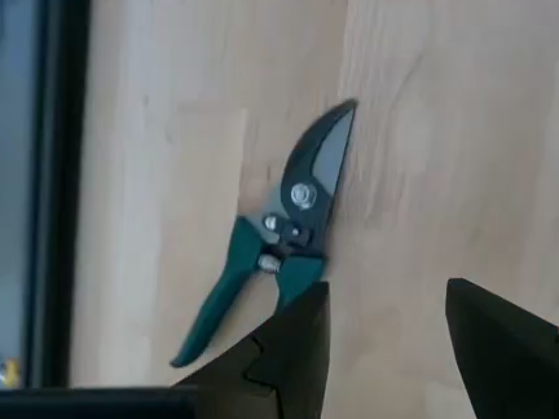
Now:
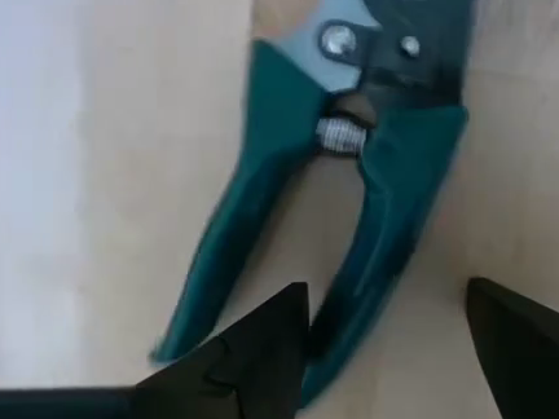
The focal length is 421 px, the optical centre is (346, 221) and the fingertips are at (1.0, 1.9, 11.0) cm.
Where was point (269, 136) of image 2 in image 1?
[236, 263]
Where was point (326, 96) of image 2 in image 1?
[265, 245]
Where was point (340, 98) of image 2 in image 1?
[271, 247]
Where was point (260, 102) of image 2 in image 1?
[234, 247]
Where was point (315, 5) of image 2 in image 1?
[262, 205]
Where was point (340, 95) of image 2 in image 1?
[271, 245]
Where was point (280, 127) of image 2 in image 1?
[242, 259]
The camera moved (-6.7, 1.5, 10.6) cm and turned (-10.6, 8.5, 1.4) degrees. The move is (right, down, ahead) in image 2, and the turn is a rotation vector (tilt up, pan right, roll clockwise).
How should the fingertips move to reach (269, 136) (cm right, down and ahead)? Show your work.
In image 1: (236, 263)
Lens distortion: small
Without the rotation = (236, 263) rotated by (10.6, -8.5, -1.4) degrees = (166, 189)
Shift in x = 166 - 269 = -103 px
Pixels from centre = 166 - 346 = -180 px
Depth = (focal length · move right - pixels from centre · move ahead) / shift = (421 · (-6.7) - (-180) · 10.6) / (-103) = (-2820.7 - (-1908)) / (-103) = -912.7 / (-103) = 8.9 cm
Right of the camera = (x - centre x) · depth / focal length = (269 - 346) · 8.9 / 421 = -1.6 cm
Down from the camera = (y - centre y) · depth / focal length = (136 - 221) · 8.9 / 421 = -1.8 cm
From the fingertips = (right, down, depth) - fingertips = (-1.6, -1.8, 8.9) - (1.0, 1.9, 11.0) = (-2.6, -3.7, -2.1) cm
Between the fingers? no
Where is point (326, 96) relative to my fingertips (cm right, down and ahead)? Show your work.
In image 1: (265, 245)
Lens distortion: small
Without the rotation = (265, 245) rotated by (10.6, -8.5, -1.4) degrees = (197, 169)
Shift in x = 197 - 326 = -129 px
Pixels from centre = 197 - 346 = -149 px
Depth = (focal length · move right - pixels from centre · move ahead) / shift = (421 · (-6.7) - (-149) · 10.6) / (-129) = (-2820.7 - (-1579.4)) / (-129) = -1241.3 / (-129) = 9.6 cm
Right of the camera = (x - centre x) · depth / focal length = (326 - 346) · 9.6 / 421 = -0.5 cm
Down from the camera = (y - centre y) · depth / focal length = (96 - 221) · 9.6 / 421 = -2.9 cm
From the fingertips = (right, down, depth) - fingertips = (-0.5, -2.9, 9.6) - (1.0, 1.9, 11.0) = (-1.5, -4.8, -1.4) cm
Between the fingers? no
